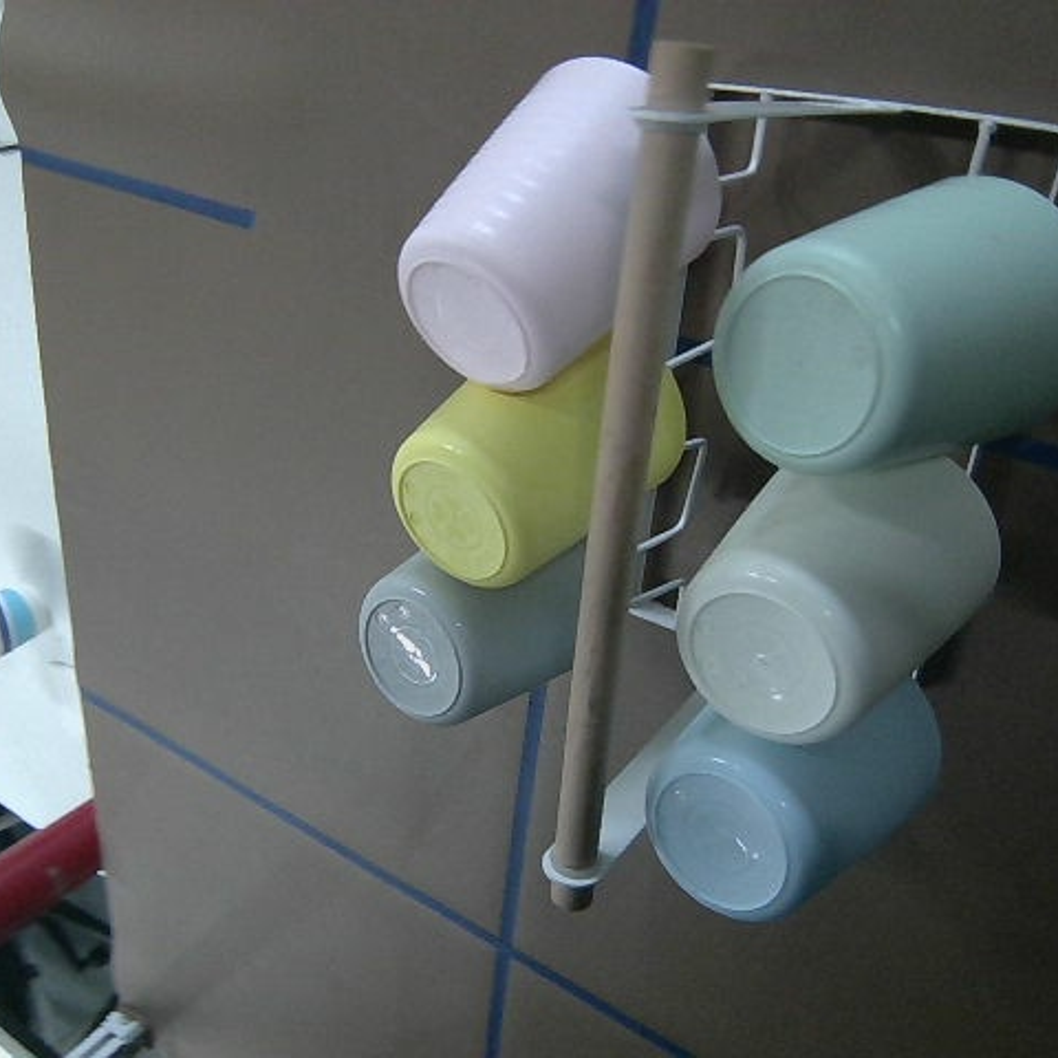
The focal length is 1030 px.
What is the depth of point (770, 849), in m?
0.291
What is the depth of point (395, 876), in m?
0.672
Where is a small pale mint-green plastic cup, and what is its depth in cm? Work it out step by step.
Location: (926, 325)
Edge pixels: (871, 209), (942, 452)
Span in the image = sqrt((942 - 871)**2 + (452 - 209)**2) = 253 px
Physical span ~ 6.2 cm
Distance from the camera = focal length * physical span / span in the image = 1030 * 6.2 / 253 = 25.2 cm
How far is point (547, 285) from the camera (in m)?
0.286
